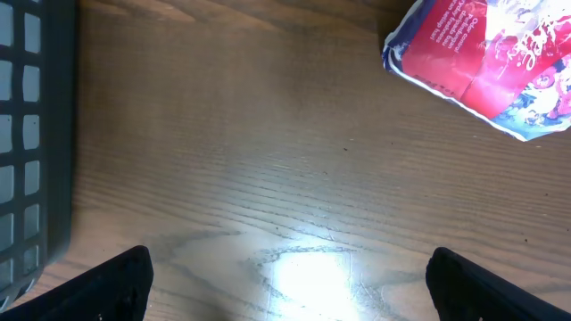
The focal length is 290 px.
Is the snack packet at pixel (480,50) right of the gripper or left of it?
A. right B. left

A. right

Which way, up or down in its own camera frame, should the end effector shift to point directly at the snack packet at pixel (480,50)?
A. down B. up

B. up

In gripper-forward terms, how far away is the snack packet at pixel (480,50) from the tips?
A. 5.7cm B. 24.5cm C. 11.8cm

C. 11.8cm

